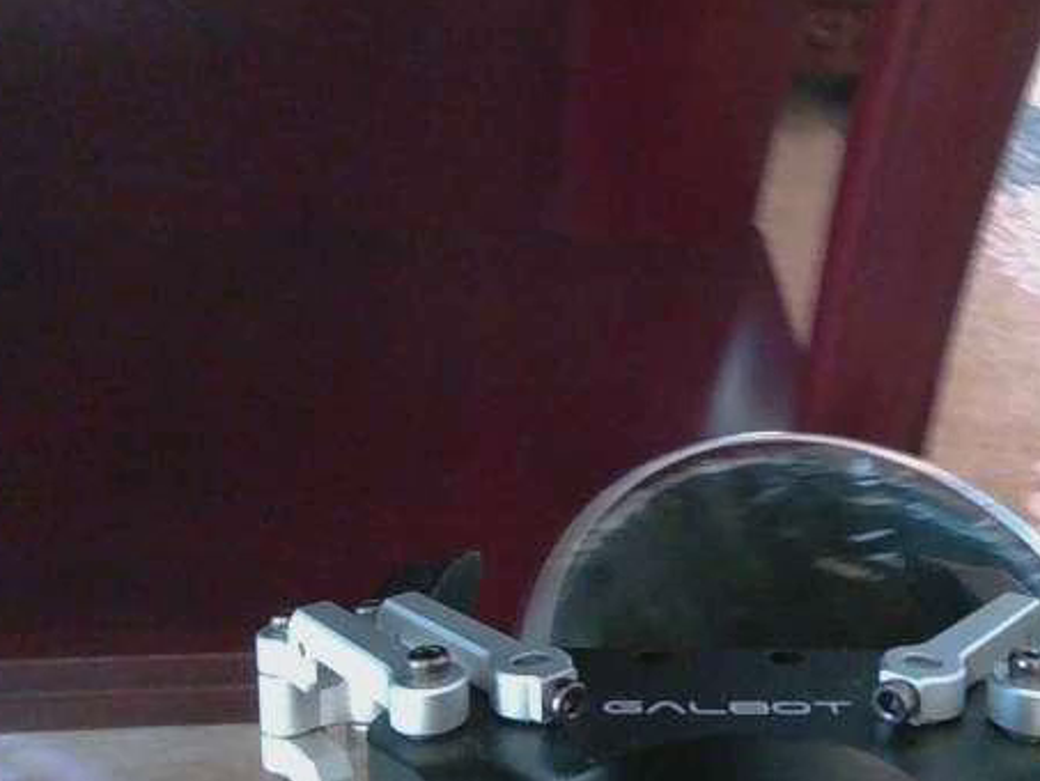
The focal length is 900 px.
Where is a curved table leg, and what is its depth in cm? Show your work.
Pixel: (937, 106)
Edges: (862, 82), (1008, 131)
Span in pixels = sqrt((1008 - 862)^2 + (131 - 82)^2) = 154 px
True span ≈ 6.8 cm
Depth = focal length * true span / span in pixels = 900 * 6.8 / 154 = 39.7 cm
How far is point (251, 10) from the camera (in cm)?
65.9
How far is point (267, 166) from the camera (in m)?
0.730
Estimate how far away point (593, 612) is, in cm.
32.8
